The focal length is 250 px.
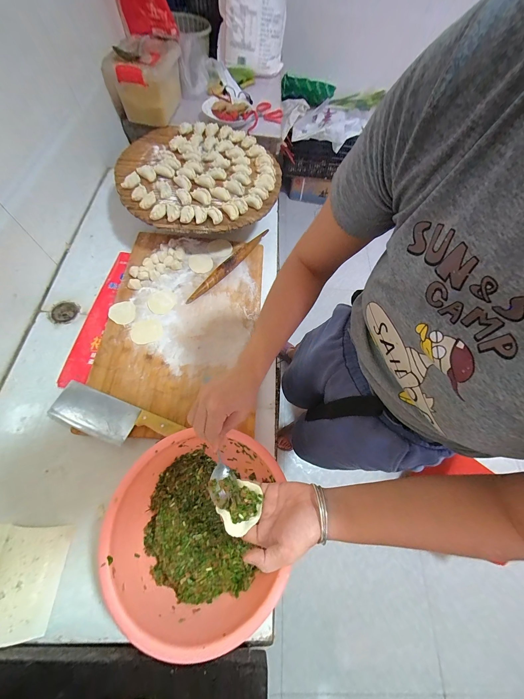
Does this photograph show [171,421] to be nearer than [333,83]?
Yes

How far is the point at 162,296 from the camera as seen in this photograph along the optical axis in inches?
25.52

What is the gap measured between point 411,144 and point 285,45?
147.8 cm

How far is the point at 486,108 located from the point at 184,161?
0.764m

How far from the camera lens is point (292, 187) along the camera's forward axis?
5.943 ft

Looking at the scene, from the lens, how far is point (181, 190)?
25.42 inches

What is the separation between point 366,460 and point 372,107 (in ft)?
6.901

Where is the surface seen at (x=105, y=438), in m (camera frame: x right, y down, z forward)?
(-0.311, 0.178, 0.492)

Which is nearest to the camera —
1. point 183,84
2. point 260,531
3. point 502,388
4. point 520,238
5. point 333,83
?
point 520,238

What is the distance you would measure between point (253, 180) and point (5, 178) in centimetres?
80.5

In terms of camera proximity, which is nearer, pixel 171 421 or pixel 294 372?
pixel 171 421

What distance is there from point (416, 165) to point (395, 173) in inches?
0.68

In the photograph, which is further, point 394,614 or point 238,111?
point 394,614

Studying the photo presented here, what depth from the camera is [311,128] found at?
1561mm

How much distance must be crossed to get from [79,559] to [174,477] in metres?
0.207

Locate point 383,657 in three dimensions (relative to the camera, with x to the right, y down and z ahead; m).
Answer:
(0.482, 1.225, 0.980)

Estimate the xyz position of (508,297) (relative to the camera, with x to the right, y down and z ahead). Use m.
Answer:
(0.166, -0.035, 0.166)

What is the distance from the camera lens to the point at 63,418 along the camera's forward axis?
502 mm

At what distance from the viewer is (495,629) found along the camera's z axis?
1.097 m

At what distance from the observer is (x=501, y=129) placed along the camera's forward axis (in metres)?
0.153

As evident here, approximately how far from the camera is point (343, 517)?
0.288m

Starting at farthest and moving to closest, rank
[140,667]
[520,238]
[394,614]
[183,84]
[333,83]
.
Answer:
[333,83] > [394,614] > [183,84] > [140,667] > [520,238]

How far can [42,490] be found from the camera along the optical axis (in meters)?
0.469
